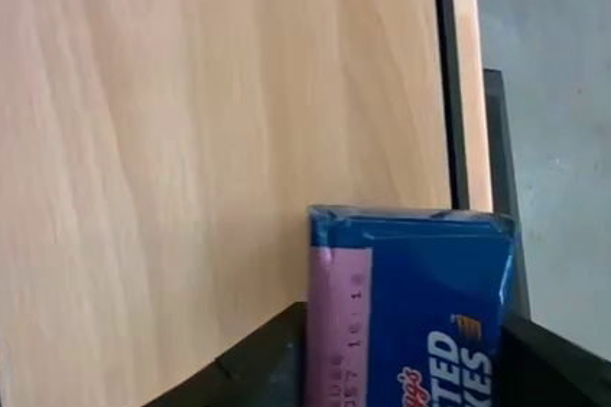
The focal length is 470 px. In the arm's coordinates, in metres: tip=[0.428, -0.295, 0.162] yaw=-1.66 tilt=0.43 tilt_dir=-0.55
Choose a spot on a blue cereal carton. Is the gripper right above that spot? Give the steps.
Blue cereal carton: pixel (412, 266)
Going straight down, the gripper lands at: (407, 329)
Gap right in the picture ≈ -0.006 m
Gap up in the picture ≈ 0.015 m
Picture right, in the arm's axes = (cos(yaw), sin(yaw)) = (cos(-1.66), sin(-1.66)) = (-0.089, -0.996)
Picture up, in the arm's axes = (-sin(yaw), cos(yaw)) = (0.996, -0.089)
Move = gap right × picture right + gap up × picture up = -0.006 × (-0.089, -0.996) + 0.015 × (0.996, -0.089) = (0.015, 0.005) m
Target = tip + move = (0.428, -0.295) + (0.015, 0.005) = (0.443, -0.290) m
Length of the move = √(0.015² + 0.005²) = 0.016 m
Lined up (within 0.02 m)? 0.016 < 0.02, so yes
